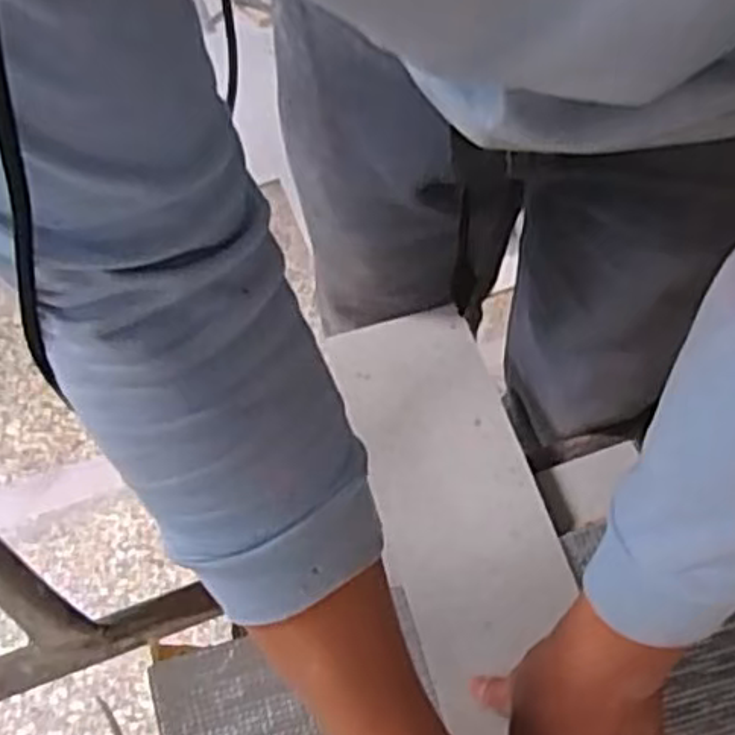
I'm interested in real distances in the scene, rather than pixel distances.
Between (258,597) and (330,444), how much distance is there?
0.070 metres

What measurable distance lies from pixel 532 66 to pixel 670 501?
0.581 feet

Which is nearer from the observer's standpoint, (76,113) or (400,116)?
(76,113)

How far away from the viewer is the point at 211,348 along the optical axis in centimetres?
33.7

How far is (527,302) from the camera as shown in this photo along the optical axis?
2.144ft

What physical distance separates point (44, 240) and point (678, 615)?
27.4cm

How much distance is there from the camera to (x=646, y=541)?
34.7cm

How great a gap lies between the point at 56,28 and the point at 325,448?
0.555 feet

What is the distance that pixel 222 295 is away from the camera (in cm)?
34.1

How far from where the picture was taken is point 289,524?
35.0 cm

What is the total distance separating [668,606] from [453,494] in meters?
0.286

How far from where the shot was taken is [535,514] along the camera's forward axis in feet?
1.980

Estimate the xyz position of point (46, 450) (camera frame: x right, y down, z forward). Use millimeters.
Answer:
(-470, 134, 1341)

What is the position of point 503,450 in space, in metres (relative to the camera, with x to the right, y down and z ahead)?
(0.101, 0.064, 0.641)

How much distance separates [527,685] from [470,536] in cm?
15.7

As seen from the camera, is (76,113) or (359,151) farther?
(359,151)

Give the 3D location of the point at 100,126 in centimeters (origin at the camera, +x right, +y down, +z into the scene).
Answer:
(-7.6, -6.5, 28.3)

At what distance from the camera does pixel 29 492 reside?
4.270ft

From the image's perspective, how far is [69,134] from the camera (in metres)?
0.277

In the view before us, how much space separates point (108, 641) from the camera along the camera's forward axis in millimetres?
624
